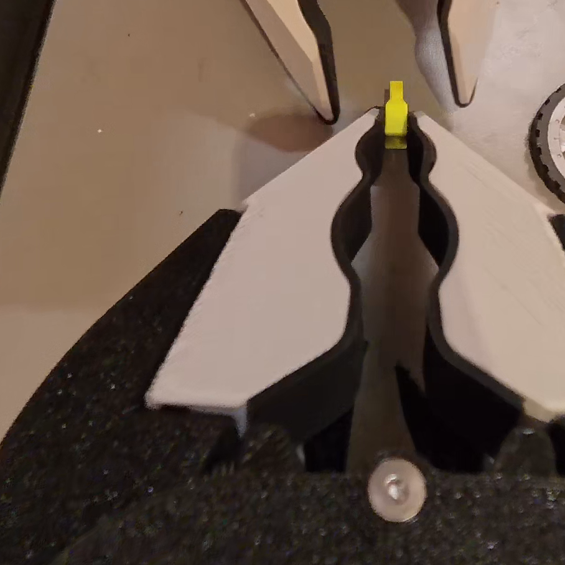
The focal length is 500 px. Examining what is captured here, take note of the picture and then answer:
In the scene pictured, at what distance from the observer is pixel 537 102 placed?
143 millimetres

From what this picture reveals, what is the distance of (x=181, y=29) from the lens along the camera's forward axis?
162 mm

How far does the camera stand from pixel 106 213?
163mm

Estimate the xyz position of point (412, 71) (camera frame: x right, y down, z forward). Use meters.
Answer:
(0.042, -0.069, 0.150)

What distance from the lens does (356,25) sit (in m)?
0.153

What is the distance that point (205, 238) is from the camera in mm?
95

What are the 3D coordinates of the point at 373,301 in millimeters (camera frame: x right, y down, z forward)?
(27, 5, 150)

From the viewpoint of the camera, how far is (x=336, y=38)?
15.4 cm

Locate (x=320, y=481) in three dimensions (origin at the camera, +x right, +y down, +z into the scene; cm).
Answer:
(0.5, 2.0, 5.8)

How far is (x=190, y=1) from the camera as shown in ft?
0.531

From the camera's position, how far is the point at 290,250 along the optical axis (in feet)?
0.292

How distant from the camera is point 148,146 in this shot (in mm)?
162
